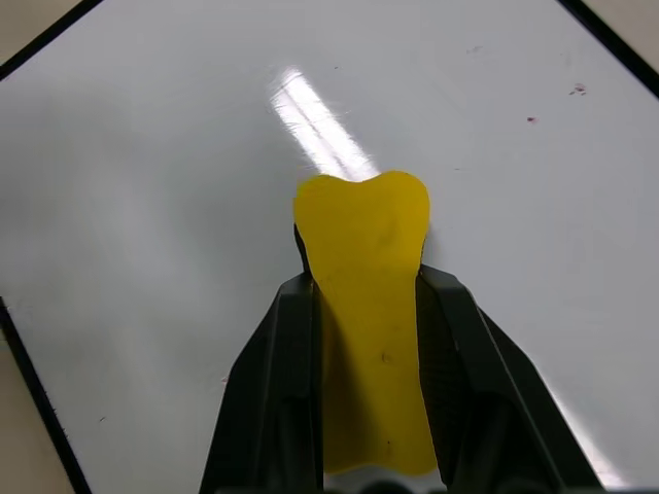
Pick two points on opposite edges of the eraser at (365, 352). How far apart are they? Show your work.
Actual size ≈ 6.4 cm
Edges: (361, 181), (369, 464)
Size in pixels = √((369 − 361)² + (464 − 181)²) = 283 px
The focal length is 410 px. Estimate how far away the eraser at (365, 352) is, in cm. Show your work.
Depth = focal length × actual size ÷ size in pixels = 410 × 6.4 ÷ 283 = 9.3 cm
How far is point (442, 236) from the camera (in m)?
0.109
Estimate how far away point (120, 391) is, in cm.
11.3
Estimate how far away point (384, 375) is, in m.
0.090
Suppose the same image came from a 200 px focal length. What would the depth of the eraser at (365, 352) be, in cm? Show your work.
Depth = focal length × actual size ÷ size in pixels = 200 × 6.4 ÷ 283 = 4.5 cm
